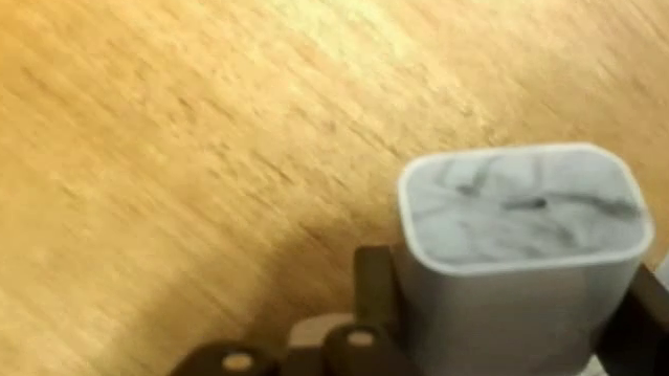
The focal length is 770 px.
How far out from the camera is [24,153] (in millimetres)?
226

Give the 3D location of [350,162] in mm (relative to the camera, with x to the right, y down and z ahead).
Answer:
(5, -7, 234)

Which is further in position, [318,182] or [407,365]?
[318,182]

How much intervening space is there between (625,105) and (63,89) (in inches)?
6.76

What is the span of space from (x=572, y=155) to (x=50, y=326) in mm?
154

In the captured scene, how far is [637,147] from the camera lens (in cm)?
24.4

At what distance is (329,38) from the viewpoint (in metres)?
0.240

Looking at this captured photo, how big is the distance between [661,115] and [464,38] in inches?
2.70

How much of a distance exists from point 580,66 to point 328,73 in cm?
8.1

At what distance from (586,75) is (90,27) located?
15.2cm

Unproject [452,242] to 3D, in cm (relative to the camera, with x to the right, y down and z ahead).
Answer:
(2.0, 0.9, 12.9)

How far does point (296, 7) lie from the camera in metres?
0.240

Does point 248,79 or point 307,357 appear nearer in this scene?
point 307,357

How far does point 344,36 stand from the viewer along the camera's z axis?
0.789 ft

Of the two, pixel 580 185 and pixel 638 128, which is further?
pixel 638 128

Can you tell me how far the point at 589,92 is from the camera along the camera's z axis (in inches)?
9.66

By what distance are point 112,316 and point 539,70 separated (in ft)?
0.492

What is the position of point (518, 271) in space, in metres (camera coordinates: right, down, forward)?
(0.030, 0.014, 0.124)

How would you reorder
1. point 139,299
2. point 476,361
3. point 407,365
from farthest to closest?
point 139,299 → point 476,361 → point 407,365

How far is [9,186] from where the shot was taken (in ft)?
0.736

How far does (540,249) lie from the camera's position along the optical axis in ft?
0.413

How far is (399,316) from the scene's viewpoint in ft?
0.482

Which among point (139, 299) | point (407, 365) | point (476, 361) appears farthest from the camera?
point (139, 299)
